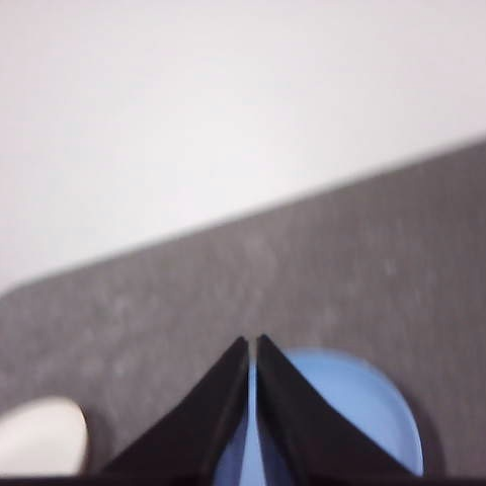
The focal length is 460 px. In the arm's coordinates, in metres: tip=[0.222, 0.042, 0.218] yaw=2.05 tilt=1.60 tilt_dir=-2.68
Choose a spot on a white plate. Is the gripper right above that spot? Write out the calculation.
White plate: pixel (19, 440)
Spot straight below the gripper: below the picture
Gap right in the picture ≈ -0.325 m
Gap up in the picture ≈ 0.262 m
Picture right, in the arm's axes = (cos(yaw), sin(yaw)) = (cos(2.05), sin(2.05)) = (-0.461, 0.887)
Picture up, in the arm's axes = (-sin(yaw), cos(yaw)) = (-0.887, -0.461)
Move = gap right × picture right + gap up × picture up = -0.325 × (-0.461, 0.887) + 0.262 × (-0.887, -0.461) = (-0.083, -0.409) m
Target = tip + move = (0.222, 0.042) + (-0.083, -0.409) = (0.139, -0.367) m
Distance to move = √((-0.083)² + (-0.409)²) = 0.417 m
Lined up (within 0.02 m)? 0.417 ≥ 0.02, so no
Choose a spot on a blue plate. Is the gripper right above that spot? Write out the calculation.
Blue plate: pixel (363, 405)
Spot straight below the gripper: below the picture
Gap right in the picture ≈ 0.010 m
Gap up in the picture ≈ 0.167 m
Picture right, in the arm's axes = (cos(yaw), sin(yaw)) = (cos(2.05), sin(2.05)) = (-0.461, 0.887)
Picture up, in the arm's axes = (-sin(yaw), cos(yaw)) = (-0.887, -0.461)
Move = gap right × picture right + gap up × picture up = 0.010 × (-0.461, 0.887) + 0.167 × (-0.887, -0.461) = (-0.153, -0.068) m
Target = tip + move = (0.222, 0.042) + (-0.153, -0.068) = (0.069, -0.026) m
Distance to move = √((-0.153)² + (-0.068)²) = 0.167 m
Lined up (within 0.02 m)? 0.167 ≥ 0.02, so no
